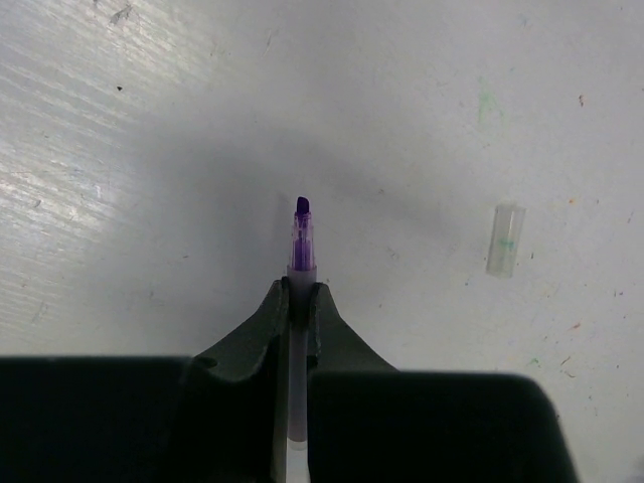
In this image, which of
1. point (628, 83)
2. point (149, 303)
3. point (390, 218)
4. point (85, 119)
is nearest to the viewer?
point (85, 119)

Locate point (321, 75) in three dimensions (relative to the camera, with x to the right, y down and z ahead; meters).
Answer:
(0.000, -0.067, 0.157)

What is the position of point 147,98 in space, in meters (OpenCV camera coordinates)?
(-0.061, -0.052, 0.139)

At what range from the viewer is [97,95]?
13.3 cm

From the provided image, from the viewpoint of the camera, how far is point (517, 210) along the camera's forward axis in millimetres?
215

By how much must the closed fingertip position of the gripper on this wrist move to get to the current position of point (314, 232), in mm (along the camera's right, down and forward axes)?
(3, -23, 27)

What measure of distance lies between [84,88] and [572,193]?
0.804 ft

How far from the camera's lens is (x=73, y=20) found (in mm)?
125

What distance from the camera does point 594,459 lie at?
0.328 m

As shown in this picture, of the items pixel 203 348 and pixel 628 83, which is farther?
pixel 628 83

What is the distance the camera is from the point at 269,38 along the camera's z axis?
14.6cm

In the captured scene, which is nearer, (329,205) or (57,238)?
(57,238)

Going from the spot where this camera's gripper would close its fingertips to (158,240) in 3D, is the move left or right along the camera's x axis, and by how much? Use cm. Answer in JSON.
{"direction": "left", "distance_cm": 5.8}

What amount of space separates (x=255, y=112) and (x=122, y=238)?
0.232 feet

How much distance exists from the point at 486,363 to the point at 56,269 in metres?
0.234

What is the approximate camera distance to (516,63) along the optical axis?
0.186 m

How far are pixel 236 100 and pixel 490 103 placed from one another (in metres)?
0.121

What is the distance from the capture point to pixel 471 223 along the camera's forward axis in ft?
0.676

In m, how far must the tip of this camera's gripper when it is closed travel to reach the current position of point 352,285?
0.048

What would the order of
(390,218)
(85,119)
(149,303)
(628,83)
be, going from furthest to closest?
1. (628,83)
2. (390,218)
3. (149,303)
4. (85,119)

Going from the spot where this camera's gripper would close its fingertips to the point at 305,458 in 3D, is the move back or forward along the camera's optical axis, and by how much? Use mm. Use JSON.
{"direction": "back", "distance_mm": 78}

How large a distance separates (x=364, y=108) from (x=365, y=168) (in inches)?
1.01

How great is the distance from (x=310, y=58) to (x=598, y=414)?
13.49 inches

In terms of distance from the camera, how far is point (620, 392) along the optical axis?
0.310 metres

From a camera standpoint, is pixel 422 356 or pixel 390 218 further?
pixel 422 356

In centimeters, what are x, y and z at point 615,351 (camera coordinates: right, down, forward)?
(22.0, 8.0, 29.1)

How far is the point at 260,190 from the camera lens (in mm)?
163
